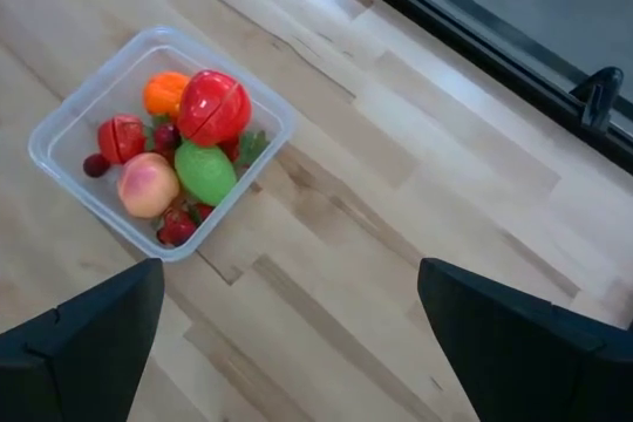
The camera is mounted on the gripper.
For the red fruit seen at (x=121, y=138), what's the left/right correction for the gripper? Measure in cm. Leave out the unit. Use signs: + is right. -14.0
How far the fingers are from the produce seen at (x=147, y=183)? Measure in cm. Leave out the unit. 24.3
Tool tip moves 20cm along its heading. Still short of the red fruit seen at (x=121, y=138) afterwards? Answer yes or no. yes
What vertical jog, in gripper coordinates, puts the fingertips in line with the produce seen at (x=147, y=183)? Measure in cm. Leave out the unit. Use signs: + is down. 3.6
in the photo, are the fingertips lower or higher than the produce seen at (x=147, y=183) lower
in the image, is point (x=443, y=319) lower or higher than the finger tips lower
